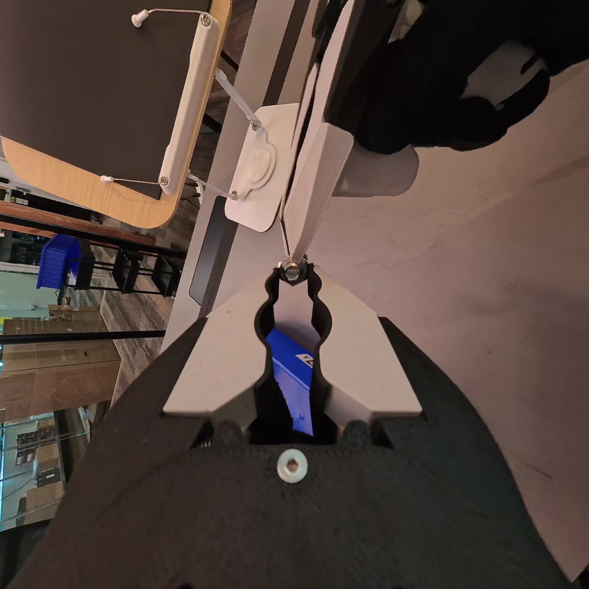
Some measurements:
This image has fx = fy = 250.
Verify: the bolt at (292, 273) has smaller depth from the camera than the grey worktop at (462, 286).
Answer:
Yep
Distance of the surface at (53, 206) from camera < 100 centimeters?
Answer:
Nope
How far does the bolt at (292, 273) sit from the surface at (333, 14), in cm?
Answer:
It comes to 11.6 centimeters.
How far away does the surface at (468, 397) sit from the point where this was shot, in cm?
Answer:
It's 24.5 centimeters away.
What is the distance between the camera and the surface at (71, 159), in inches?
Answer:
Its depth is about 13.4 inches.
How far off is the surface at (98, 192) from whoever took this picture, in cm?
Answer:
Maybe 35.3 centimeters.
